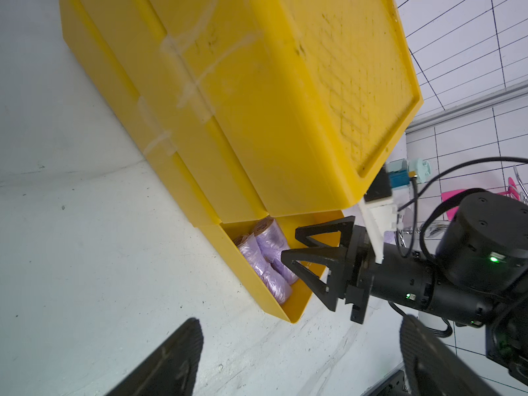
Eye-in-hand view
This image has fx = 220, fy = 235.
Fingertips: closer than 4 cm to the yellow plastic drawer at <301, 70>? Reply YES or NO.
NO.

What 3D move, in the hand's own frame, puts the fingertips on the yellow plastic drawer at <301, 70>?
Right 0.3 cm, up 9.1 cm and forward 4.8 cm.

